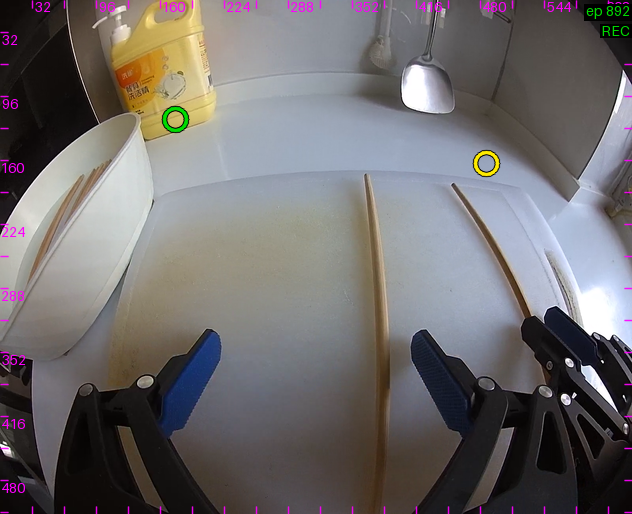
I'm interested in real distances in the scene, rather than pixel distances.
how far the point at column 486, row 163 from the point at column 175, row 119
0.424 m

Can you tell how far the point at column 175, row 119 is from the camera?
0.258 m

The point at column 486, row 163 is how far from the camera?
0.230 m

